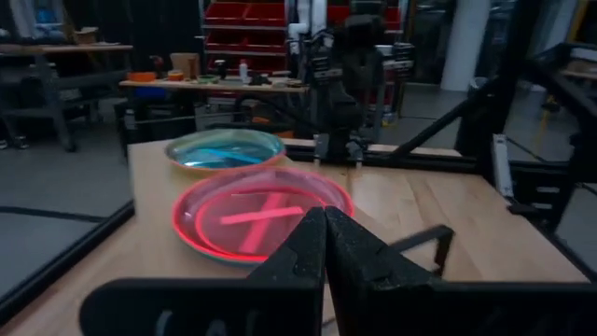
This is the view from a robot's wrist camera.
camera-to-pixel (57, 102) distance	2.87 metres
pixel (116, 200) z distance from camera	2.09 metres
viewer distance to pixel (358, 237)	0.08 metres
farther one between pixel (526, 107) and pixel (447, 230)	pixel (526, 107)
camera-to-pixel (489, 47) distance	4.84 metres
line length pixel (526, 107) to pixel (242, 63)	4.25 metres
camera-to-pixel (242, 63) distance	2.98 metres
